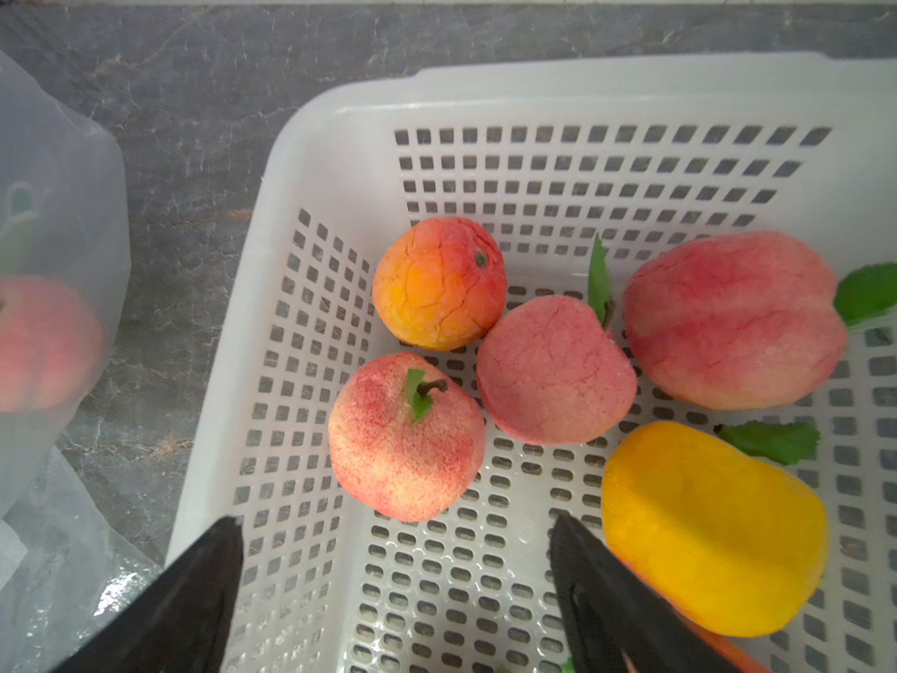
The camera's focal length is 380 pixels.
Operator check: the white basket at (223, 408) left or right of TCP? Should be left.
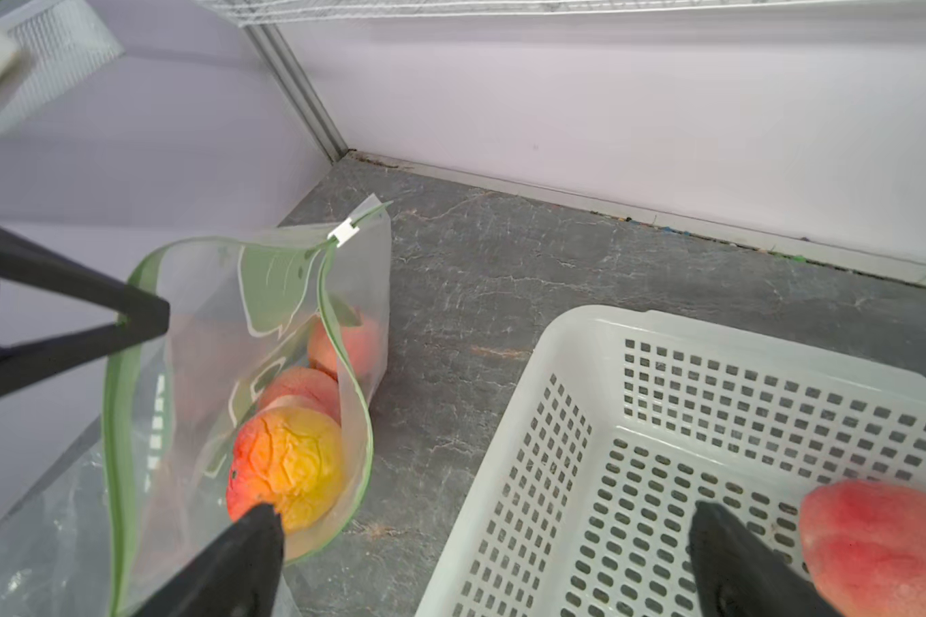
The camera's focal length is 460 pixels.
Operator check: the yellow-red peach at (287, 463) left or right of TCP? Should be left.
